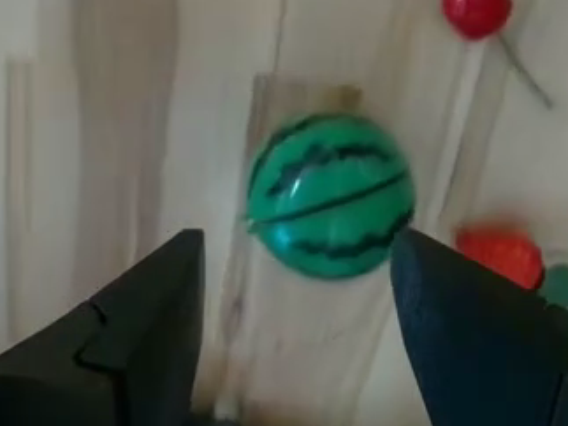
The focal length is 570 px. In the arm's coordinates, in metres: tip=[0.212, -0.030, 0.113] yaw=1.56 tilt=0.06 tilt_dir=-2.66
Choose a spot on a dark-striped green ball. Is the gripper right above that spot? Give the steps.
Dark-striped green ball: at (331, 196)
Going straight down, the gripper lands at: (295, 140)
Offset right in the picture ~ 0.012 m
Offset up in the picture ~ -0.017 m
Picture right, in the arm's axes = (cos(yaw), sin(yaw)) = (cos(1.56), sin(1.56)) = (0.011, 1.000)
Picture up, in the arm's axes = (-sin(yaw), cos(yaw)) = (-1.000, 0.011)
Move = offset right * picture right + offset up * picture up = 0.012 * (0.011, 1.000) + (-0.017) * (-1.000, 0.011) = (0.017, 0.012) m
New position = tip + move = (0.212, -0.030) + (0.017, 0.012) = (0.229, -0.018) m
Length of the move = sqrt(0.017**2 + 0.012**2) = 0.021 m
Lined up (within 0.02 m)? 0.021 >= 0.02, so no
